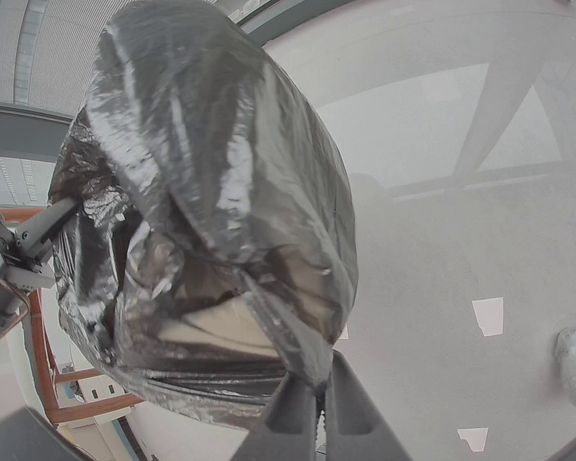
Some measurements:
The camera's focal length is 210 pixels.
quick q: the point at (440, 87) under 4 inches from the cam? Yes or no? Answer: no
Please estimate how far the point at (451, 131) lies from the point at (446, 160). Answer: approximately 1.8 inches
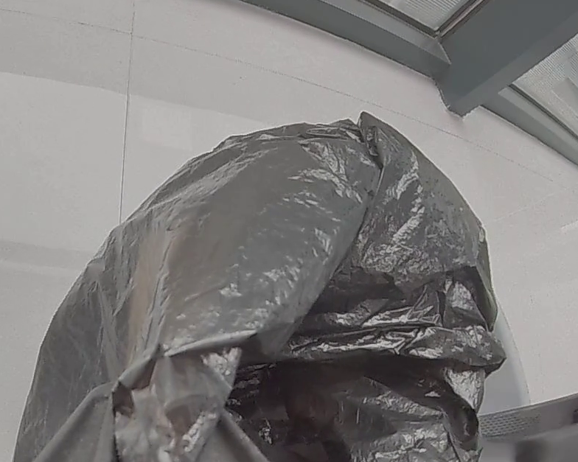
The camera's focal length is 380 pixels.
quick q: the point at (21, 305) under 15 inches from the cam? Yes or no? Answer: yes
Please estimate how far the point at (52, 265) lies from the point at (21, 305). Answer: approximately 1.7 inches
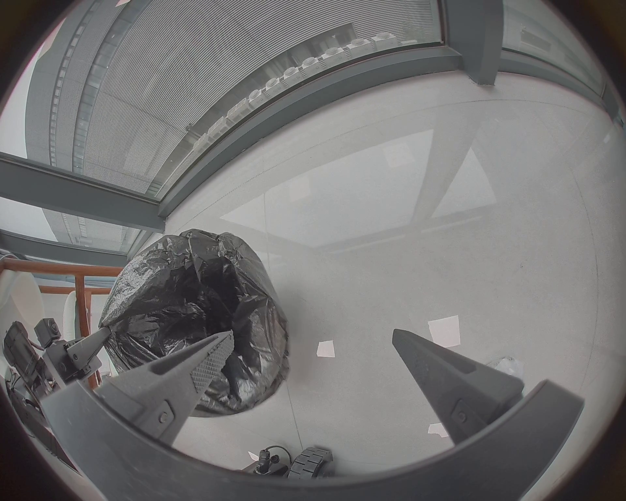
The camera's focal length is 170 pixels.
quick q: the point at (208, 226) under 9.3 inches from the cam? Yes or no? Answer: no
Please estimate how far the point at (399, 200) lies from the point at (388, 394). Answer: approximately 14.2 inches
